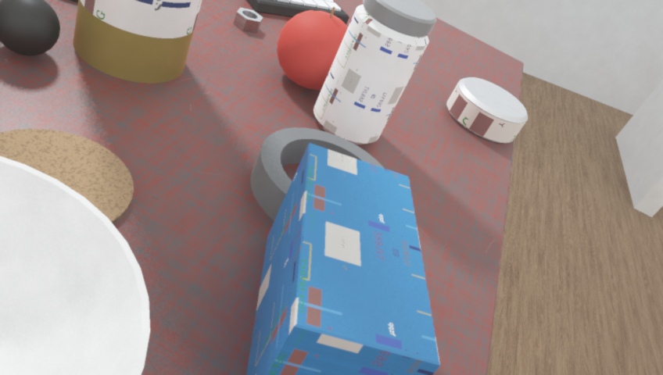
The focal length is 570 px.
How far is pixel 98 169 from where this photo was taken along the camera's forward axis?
1.142ft

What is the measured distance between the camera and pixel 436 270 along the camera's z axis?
40.5 cm

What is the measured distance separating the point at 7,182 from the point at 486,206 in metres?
0.375

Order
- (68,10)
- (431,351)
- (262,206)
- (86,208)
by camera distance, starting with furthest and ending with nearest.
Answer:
1. (68,10)
2. (262,206)
3. (86,208)
4. (431,351)

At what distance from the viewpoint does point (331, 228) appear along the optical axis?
27.0cm

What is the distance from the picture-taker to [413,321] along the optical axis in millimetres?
243

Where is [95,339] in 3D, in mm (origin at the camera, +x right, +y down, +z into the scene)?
(-98, 63, 236)

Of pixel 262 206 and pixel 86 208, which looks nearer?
pixel 86 208

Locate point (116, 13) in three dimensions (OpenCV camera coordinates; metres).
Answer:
(-0.154, -0.125, 0.409)

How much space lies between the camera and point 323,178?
0.300 meters

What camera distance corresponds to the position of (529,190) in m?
2.316

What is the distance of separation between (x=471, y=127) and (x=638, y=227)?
7.156 feet

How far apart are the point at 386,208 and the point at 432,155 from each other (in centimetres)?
25.1

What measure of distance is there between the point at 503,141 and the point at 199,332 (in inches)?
16.85

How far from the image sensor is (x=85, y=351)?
0.771 ft

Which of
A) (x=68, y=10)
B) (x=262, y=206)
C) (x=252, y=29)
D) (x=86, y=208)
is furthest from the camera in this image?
(x=252, y=29)

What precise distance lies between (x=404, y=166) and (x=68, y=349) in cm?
32.8

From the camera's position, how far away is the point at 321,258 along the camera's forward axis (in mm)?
252

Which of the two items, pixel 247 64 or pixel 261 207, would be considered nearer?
pixel 261 207

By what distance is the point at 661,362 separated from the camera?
175.0 centimetres

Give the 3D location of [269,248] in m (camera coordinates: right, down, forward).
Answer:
(-0.037, 0.037, 0.341)

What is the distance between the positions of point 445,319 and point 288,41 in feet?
0.919

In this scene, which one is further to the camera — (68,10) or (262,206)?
(68,10)
